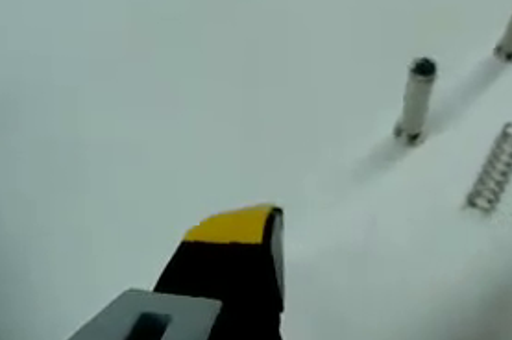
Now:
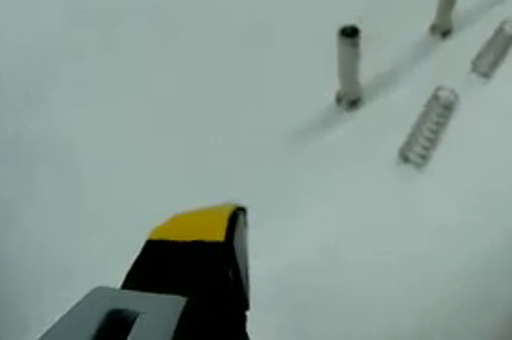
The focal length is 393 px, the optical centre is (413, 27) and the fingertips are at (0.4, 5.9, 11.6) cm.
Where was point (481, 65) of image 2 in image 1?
out of view
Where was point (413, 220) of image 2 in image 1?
[480, 273]
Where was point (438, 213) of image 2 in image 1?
[507, 264]
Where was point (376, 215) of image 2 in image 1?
[440, 267]
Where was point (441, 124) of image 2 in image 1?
[511, 164]
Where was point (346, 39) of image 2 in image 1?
[419, 76]
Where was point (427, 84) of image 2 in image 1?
[495, 117]
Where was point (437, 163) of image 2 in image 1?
[505, 208]
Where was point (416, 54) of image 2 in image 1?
[480, 79]
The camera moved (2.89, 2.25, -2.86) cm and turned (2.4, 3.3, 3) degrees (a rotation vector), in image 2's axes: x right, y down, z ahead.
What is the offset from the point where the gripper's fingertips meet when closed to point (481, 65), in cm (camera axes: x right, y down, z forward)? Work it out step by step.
Match in image 1: out of view, so can't triangulate
Estimated depth ≈ 26.0 cm
Right of the camera = (x − centre x) × depth / focal length = (481 − 413) × 26.0 / 393 = 4.5 cm
Down from the camera = (y − centre y) × depth / focal length = (65 − 27) × 26.0 / 393 = 2.5 cm
From the fingertips = (right, down, depth) − fingertips = (4.5, 2.5, 26.0) − (0.4, 5.9, 11.6) = (4.1, -3.4, 14.4) cm
Would closing now pinch that exact spot? no
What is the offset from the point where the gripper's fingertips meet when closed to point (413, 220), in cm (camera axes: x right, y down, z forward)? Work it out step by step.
Match in image 1: (480, 273)
Lens distortion: too large to triangulate
Estimated depth ≈ 18.4 cm
Right of the camera ≈ 0.0 cm
Down from the camera ≈ 9.9 cm
From the fingertips = (right, down, depth) − fingertips = (0.0, 9.9, 18.4) − (0.4, 5.9, 11.6) = (-0.4, 4.0, 6.8) cm
Would closing now pinch that exact spot? no
